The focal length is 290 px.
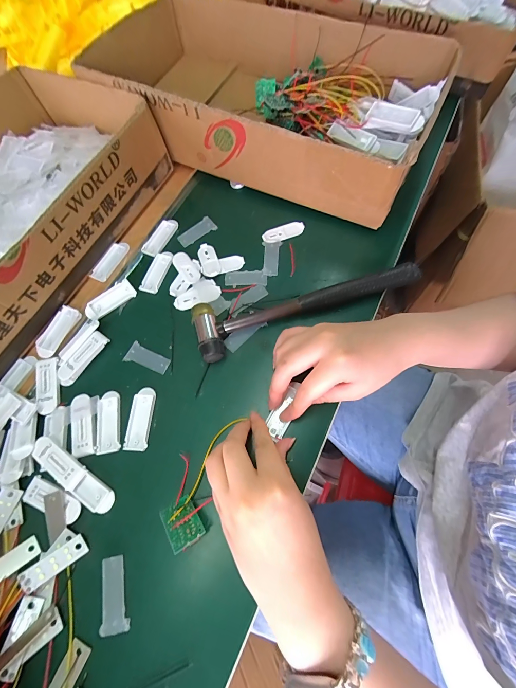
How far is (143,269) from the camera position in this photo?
1.147 ft

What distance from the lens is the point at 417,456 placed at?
1.240 feet

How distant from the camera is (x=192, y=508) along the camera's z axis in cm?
24.2

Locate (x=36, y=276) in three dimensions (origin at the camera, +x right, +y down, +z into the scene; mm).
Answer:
(-213, -65, 282)

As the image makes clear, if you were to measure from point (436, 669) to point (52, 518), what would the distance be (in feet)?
1.401

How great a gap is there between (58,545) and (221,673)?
6.19 inches

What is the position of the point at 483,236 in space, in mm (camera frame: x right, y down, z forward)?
(506, -240, 657)

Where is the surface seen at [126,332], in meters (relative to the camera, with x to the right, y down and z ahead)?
(-0.143, -0.012, 0.319)

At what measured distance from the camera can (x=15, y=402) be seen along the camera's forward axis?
0.910 ft

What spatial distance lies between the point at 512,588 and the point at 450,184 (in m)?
0.774

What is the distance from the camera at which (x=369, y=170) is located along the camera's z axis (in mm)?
273

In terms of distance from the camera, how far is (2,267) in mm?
250

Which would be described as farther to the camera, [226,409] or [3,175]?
[3,175]

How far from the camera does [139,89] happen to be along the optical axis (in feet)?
1.048

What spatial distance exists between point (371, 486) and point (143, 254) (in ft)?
1.694

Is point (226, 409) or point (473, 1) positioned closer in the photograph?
point (226, 409)

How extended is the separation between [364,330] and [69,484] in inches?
11.40

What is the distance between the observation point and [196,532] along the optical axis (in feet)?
0.749

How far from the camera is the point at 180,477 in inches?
10.18

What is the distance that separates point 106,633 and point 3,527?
0.407 feet

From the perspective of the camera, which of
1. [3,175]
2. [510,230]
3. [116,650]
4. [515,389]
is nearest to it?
[116,650]

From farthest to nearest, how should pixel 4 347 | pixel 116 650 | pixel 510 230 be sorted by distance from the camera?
1. pixel 510 230
2. pixel 4 347
3. pixel 116 650
